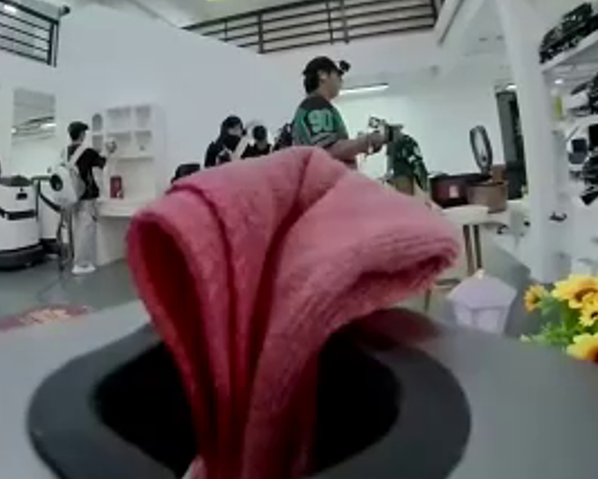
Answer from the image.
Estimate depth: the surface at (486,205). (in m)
approx. 1.815 m
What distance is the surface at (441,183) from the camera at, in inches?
approx. 80.2 in
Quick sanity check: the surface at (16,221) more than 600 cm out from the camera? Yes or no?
no
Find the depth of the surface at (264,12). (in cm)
approx. 445.8 cm
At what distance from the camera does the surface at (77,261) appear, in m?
approx. 3.526 m
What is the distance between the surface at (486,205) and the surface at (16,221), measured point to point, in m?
approx. 4.394 m
